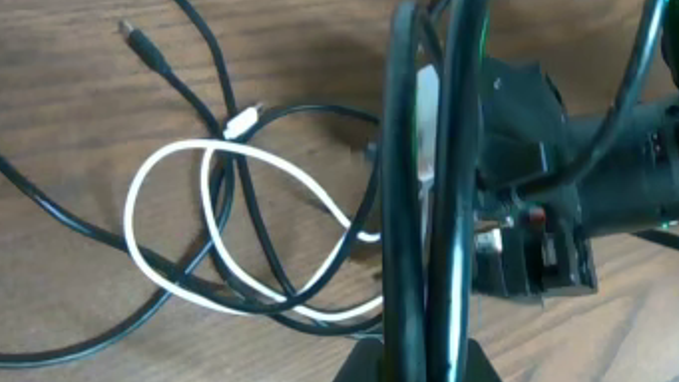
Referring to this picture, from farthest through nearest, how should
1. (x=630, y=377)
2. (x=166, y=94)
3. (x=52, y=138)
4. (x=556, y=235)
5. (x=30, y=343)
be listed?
1. (x=630, y=377)
2. (x=166, y=94)
3. (x=52, y=138)
4. (x=30, y=343)
5. (x=556, y=235)

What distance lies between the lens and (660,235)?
43.9 cm

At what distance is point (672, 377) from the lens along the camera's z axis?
414 mm

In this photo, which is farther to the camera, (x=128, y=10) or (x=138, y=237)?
(x=128, y=10)

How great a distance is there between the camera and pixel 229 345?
32.5 cm

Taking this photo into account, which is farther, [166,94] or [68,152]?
[166,94]

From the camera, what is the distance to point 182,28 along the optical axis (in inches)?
14.39

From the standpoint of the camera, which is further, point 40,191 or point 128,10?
point 128,10

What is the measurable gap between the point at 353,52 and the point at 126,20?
13.0 cm

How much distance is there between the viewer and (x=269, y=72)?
1.238 ft

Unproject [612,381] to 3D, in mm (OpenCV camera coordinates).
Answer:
(172, 120, 397)

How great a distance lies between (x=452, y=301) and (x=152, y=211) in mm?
269

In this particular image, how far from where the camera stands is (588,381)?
1.283 feet

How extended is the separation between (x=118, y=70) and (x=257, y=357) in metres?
0.16

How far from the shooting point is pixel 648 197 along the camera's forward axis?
24.9cm

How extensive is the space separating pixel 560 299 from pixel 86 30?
314mm

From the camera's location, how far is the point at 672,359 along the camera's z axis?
419 mm

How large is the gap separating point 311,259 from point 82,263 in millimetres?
109

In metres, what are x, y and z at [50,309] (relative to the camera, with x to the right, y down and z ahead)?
(-0.125, 0.051, 0.304)

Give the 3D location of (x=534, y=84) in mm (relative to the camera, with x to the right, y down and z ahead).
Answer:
(83, -45, 265)

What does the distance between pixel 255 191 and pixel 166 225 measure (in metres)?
0.05

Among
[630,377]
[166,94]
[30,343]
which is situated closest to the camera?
[30,343]

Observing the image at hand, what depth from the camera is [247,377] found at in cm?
32.4
